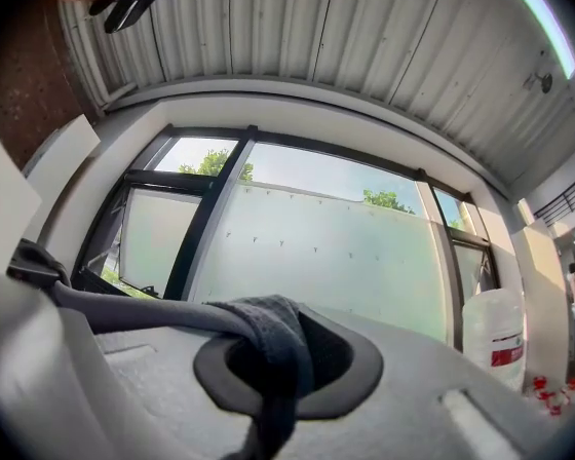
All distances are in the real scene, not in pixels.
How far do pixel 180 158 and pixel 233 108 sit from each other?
0.60 metres

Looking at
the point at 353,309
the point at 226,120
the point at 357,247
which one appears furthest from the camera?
the point at 226,120

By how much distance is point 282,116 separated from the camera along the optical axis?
1073 mm

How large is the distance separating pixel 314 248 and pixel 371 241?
0.39 m

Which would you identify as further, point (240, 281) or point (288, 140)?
point (288, 140)

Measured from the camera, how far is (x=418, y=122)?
941 millimetres

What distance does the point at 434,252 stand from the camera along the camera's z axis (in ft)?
3.05

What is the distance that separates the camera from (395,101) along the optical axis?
96.9cm

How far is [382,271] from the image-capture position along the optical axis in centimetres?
83.6

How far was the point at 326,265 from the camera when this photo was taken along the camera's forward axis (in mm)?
834

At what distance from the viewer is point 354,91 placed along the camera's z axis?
100.5 cm

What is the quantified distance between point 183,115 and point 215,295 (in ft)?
5.11

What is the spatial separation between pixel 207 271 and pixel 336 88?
5.256 ft

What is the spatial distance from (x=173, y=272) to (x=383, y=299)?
111.4cm

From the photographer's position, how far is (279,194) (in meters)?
1.02

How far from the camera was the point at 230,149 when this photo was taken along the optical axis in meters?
1.15

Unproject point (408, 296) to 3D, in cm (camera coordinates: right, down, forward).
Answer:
(74.4, 41.8, 76.9)

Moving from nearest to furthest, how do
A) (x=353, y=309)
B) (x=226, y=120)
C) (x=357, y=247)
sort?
(x=353, y=309), (x=357, y=247), (x=226, y=120)

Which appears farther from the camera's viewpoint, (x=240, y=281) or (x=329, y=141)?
(x=329, y=141)

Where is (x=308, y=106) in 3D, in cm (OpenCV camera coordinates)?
(14.7, -92.3, 96.6)

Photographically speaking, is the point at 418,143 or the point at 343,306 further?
the point at 418,143

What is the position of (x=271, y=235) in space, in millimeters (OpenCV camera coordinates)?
(-92, 32, 888)

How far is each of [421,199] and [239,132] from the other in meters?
1.79
